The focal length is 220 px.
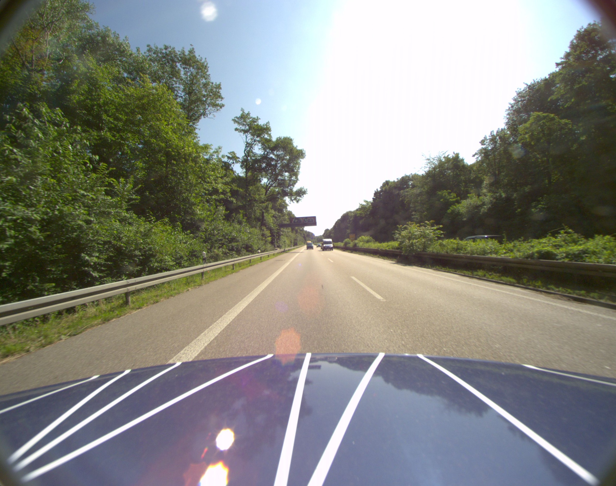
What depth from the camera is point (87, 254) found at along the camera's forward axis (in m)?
6.29

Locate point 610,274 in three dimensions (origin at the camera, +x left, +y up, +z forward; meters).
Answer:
(-6.98, -0.67, 5.01)

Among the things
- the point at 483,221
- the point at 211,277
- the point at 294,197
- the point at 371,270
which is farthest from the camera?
the point at 294,197

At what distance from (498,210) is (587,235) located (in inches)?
351

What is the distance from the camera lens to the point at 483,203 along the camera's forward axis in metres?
29.1

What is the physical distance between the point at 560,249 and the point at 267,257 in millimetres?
23447

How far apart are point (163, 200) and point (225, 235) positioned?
5.60m

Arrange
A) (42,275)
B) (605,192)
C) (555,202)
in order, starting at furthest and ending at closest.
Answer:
(555,202) → (605,192) → (42,275)

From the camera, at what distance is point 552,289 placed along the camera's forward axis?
6.17 metres

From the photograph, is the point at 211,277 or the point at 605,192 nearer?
the point at 211,277

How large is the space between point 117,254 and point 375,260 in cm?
1698

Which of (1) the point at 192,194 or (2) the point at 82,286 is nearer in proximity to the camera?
(2) the point at 82,286

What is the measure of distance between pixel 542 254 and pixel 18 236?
1452cm

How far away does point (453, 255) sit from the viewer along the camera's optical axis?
10832 millimetres

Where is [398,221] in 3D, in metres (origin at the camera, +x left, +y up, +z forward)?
(-24.83, 6.72, 60.37)

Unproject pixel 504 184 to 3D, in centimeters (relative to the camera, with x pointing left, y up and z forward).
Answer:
(-2897, 913, 3213)

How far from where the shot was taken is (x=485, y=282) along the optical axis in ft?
26.7

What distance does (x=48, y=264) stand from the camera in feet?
16.9

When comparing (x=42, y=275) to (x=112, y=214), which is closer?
(x=42, y=275)

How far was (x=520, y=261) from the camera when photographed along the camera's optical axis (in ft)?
24.4

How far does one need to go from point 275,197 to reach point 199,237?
78.1 ft

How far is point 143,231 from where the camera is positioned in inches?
343

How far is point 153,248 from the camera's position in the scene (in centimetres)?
869
